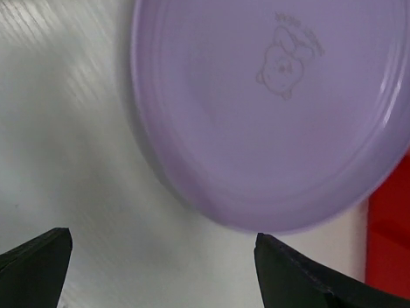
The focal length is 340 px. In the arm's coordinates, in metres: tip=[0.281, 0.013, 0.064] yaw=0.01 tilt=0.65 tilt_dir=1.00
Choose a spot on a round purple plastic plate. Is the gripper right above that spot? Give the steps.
Round purple plastic plate: at (288, 100)
Going straight down, the gripper lands at: (127, 200)
Error right in the picture ~ 0.102 m
Error up in the picture ~ 0.052 m
Picture right, in the arm's axes = (cos(yaw), sin(yaw)) = (cos(0.01), sin(0.01)) = (1.000, 0.010)
Picture up, in the arm's axes = (-sin(yaw), cos(yaw)) = (-0.010, 1.000)
Move = error right * picture right + error up * picture up = 0.102 * (1.000, 0.010) + 0.052 * (-0.010, 1.000) = (0.101, 0.053) m
New position = tip + move = (0.281, 0.013) + (0.101, 0.053) = (0.382, 0.066) m
Distance to move = sqrt(0.101**2 + 0.053**2) = 0.114 m
Lined up (within 0.02 m)? 0.114 >= 0.02, so no
